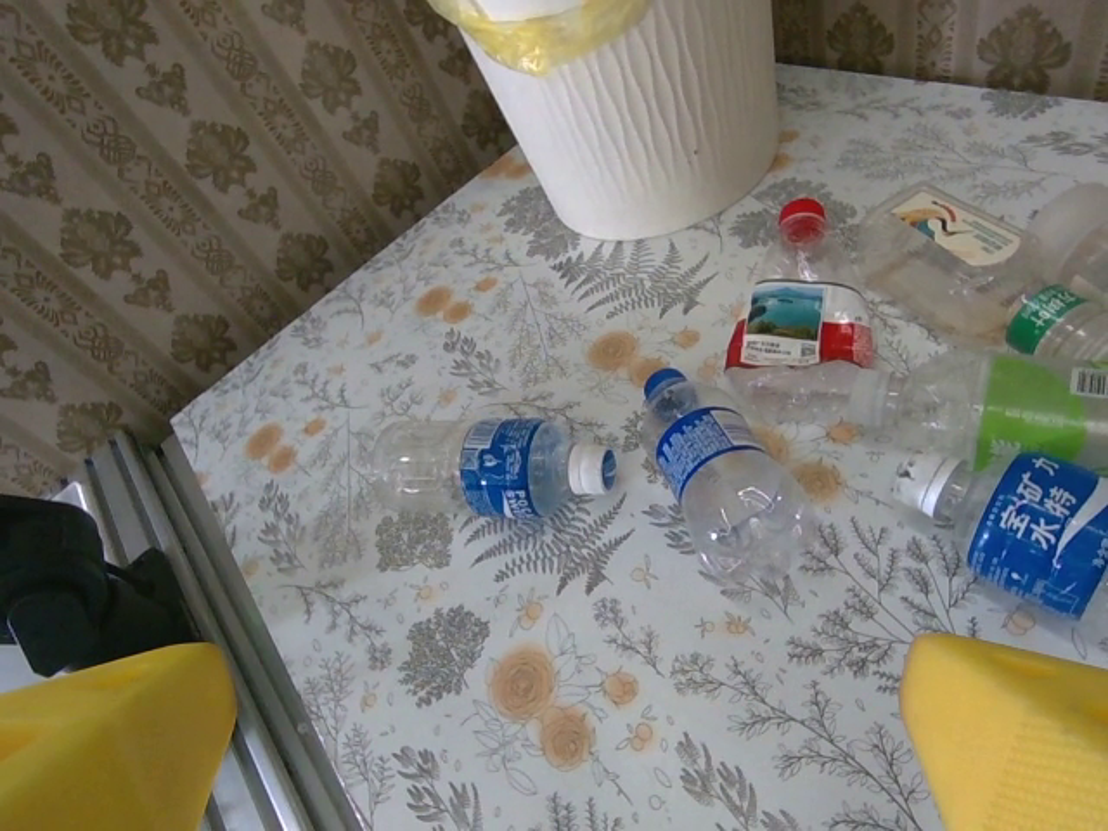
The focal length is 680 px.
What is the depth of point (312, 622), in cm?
46.2
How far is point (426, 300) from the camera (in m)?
0.656
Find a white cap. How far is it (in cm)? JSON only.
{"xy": [591, 459], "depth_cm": 40.4}
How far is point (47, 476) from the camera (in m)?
0.690
